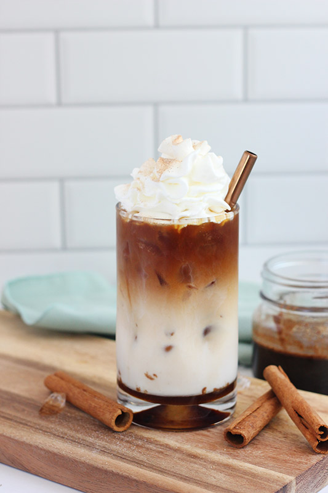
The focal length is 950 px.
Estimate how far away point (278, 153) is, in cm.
89.2
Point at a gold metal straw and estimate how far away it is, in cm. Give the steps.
Position in the image: (240, 177)
Edge pixels: (229, 204), (251, 152)
Size in the image = √((251 − 229)² + (204 − 152)²) = 56 px
Real size ≈ 3.4 cm
Depth = focal length × real size / size in the image = 950 × 3.4 / 56 = 57.7 cm
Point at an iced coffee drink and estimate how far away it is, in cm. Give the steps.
Position in the image: (176, 288)
Edge pixels: (176, 135), (176, 429)
Size in the image = 429 − 135 = 294 px
Real size ≈ 17.3 cm
Depth = focal length × real size / size in the image = 950 × 17.3 / 294 = 55.9 cm
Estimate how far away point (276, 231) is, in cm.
91.5
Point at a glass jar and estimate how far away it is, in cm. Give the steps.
Position in the image: (293, 319)
Edge pixels: (293, 252), (297, 387)
Size in the image = √((297 − 293)² + (387 − 252)²) = 135 px
Real size ≈ 9.1 cm
Depth = focal length × real size / size in the image = 950 × 9.1 / 135 = 64.0 cm
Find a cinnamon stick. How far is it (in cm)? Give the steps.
Position in the image: (90, 401)
Edge pixels: (48, 375), (130, 424)
Size in the image = √((130 − 48)² + (424 − 375)²) = 96 px
Real size ≈ 5.9 cm
Depth = focal length × real size / size in the image = 950 × 5.9 / 96 = 58.4 cm
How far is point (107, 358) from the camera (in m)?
0.688
